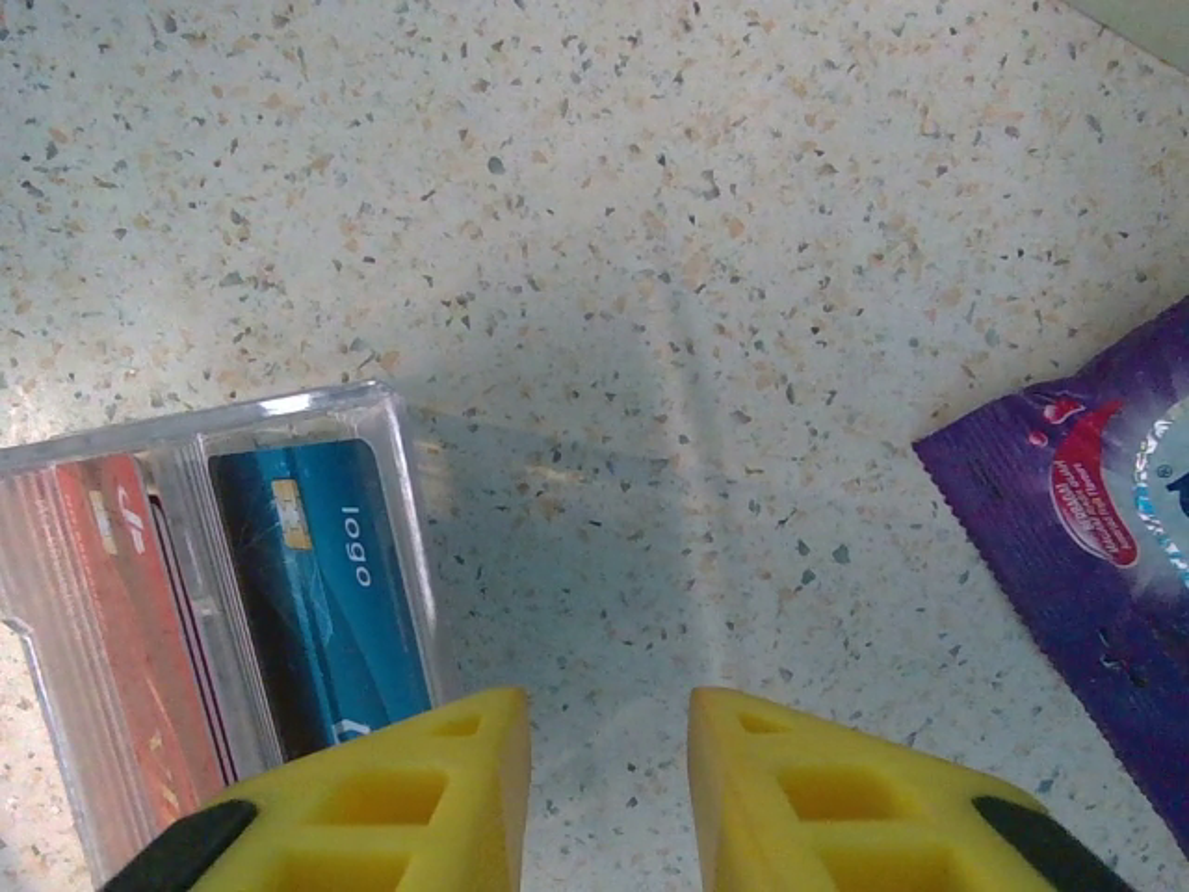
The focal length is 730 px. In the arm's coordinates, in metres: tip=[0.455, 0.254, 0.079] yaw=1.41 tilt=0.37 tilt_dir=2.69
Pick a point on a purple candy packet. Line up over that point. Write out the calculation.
Purple candy packet: pixel (1097, 539)
Going straight down, the gripper lands at: (573, 585)
Offset right in the image ≈ 0.107 m
Offset up in the image ≈ 0.010 m
Image right, in the arm's axes = (cos(yaw), sin(yaw)) = (cos(1.41), sin(1.41)) = (0.160, 0.987)
Image up, in the arm's axes = (-sin(yaw), cos(yaw)) = (-0.987, 0.160)
Move = offset right × image right + offset up × image up = 0.107 × (0.160, 0.987) + 0.010 × (-0.987, 0.160) = (0.007, 0.107) m
Target = tip + move = (0.455, 0.254) + (0.007, 0.107) = (0.462, 0.361) m
Length of the move = √(0.007² + 0.107²) = 0.107 m
Lined up to begin with (within 0.02 m)? 0.107 ≥ 0.02, so no
